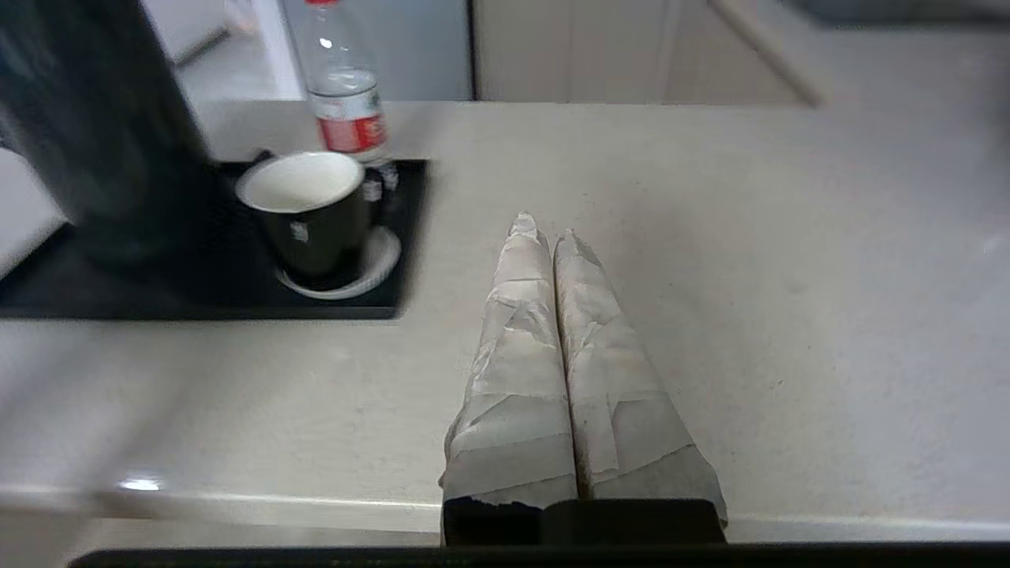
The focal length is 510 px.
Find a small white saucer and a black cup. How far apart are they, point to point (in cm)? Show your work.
Small white saucer: at (380, 255), depth ≈ 46.7 cm
Black cup: at (303, 188), depth ≈ 42.2 cm
Gap in the image plane ≈ 7.5 cm
Depth gap = 46.7 − 42.2 = 4.5 cm
Straight-line distance = √(gap in the image plane² + depth gap²) = √(7.5² + 4.5²) = 8.7 cm
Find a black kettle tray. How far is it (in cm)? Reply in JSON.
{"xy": [54, 286], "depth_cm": 43.6}
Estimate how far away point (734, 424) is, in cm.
34.5
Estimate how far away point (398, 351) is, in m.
0.40
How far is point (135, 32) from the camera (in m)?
0.40
